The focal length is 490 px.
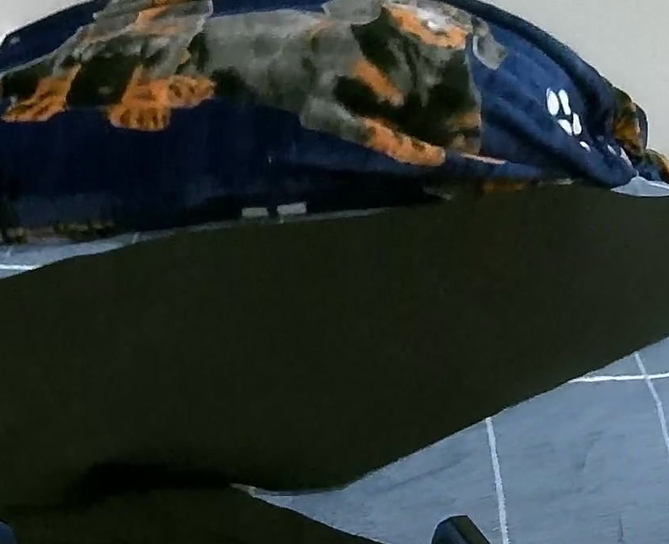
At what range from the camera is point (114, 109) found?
32.9cm

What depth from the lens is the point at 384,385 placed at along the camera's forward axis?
0.861ft

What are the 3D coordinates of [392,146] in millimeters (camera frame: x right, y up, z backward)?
(44, 90, -348)

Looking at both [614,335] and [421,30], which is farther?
[421,30]

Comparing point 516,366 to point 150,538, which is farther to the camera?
point 516,366

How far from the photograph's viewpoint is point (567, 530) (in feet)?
0.660

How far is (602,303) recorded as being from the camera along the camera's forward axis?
1.041ft

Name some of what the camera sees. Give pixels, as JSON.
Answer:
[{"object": "blue checked bed sheet", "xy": [666, 441]}]

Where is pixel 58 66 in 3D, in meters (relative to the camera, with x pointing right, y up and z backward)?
(-0.217, 0.189, -0.350)

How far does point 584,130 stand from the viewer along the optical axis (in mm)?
440

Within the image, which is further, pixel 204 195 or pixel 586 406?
pixel 204 195

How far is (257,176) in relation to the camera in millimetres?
344

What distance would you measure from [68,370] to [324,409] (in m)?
0.152

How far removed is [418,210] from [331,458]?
0.214 meters

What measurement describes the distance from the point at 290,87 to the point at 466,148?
0.136 m

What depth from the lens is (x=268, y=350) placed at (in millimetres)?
276

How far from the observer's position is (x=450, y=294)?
0.314m
